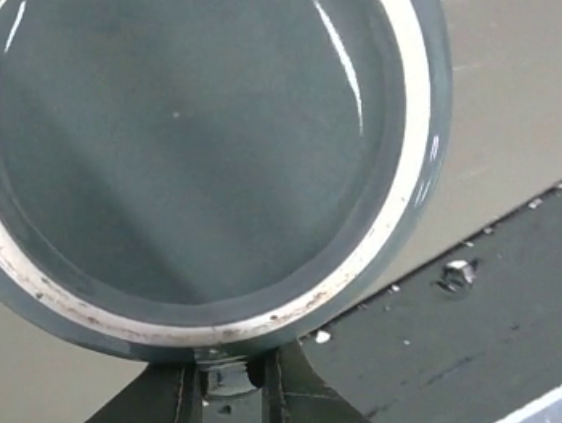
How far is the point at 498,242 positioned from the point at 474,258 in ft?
0.041

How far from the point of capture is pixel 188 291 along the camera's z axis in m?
0.103

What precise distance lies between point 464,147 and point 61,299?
7.84 inches

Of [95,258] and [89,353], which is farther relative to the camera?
[89,353]

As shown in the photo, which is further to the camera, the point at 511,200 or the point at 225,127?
the point at 511,200

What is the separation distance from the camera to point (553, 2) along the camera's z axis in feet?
0.794

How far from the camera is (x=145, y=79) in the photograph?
0.093 m

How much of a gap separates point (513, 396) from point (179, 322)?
27.7cm

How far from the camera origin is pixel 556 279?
303 mm

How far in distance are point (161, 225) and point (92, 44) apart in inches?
1.15

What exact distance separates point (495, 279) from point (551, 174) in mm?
52

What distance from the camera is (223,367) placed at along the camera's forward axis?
0.118 metres

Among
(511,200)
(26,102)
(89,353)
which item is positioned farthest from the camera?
(511,200)

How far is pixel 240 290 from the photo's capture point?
0.105 metres

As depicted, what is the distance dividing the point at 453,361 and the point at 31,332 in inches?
7.74

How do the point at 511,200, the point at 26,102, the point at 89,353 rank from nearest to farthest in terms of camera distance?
the point at 26,102, the point at 89,353, the point at 511,200

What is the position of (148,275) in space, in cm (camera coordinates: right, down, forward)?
(-2.2, 1.1, 10.1)

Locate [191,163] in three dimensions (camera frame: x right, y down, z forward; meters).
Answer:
(-0.014, -0.007, 0.098)

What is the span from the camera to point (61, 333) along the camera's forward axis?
0.100 metres

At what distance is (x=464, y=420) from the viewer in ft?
1.075

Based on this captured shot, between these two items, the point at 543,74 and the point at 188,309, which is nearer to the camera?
the point at 188,309

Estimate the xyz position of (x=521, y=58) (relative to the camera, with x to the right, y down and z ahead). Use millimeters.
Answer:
(90, -57, 249)

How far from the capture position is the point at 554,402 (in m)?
0.342
